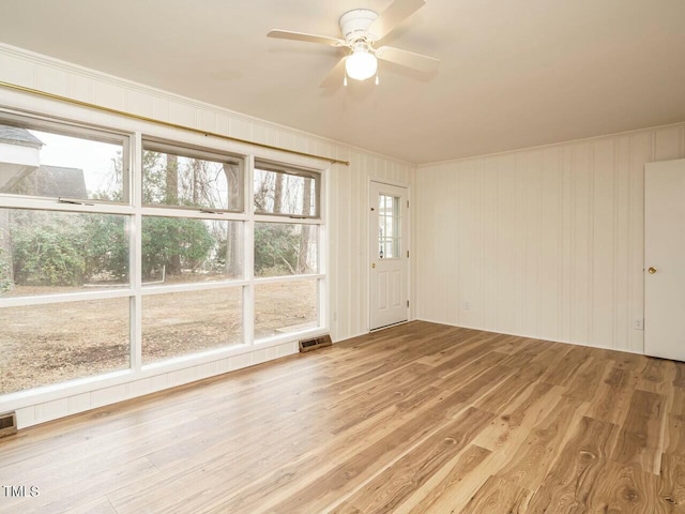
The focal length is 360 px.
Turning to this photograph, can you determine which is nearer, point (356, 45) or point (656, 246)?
point (356, 45)

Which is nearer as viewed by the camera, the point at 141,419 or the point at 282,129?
the point at 141,419

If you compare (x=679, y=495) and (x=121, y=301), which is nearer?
(x=679, y=495)

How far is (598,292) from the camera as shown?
4.25 m

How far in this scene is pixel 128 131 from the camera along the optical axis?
2.84 m

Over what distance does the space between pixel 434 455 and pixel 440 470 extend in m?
0.14

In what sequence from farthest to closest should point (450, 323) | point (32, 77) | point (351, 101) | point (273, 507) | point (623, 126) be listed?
point (450, 323), point (623, 126), point (351, 101), point (32, 77), point (273, 507)

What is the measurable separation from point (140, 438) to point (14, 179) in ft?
6.26

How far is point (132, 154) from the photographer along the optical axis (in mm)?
2893

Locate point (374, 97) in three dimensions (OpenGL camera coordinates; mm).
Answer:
(271, 1364, -3080)

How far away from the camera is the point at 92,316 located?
2.74m

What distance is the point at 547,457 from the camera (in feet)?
6.84

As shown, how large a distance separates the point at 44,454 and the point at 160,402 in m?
0.77

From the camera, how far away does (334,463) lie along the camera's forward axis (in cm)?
203

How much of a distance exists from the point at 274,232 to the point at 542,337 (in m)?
3.65

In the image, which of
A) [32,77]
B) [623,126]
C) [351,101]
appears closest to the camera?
[32,77]

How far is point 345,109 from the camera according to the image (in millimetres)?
3369

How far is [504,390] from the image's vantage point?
3039 millimetres

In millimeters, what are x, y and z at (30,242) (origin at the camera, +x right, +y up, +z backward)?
(-2161, 100, -2486)

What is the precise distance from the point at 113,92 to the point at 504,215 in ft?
15.1

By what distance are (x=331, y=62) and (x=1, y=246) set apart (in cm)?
253

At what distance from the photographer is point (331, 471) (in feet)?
6.40

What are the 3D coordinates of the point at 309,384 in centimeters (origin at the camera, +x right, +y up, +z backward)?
(-29, -112, -314)
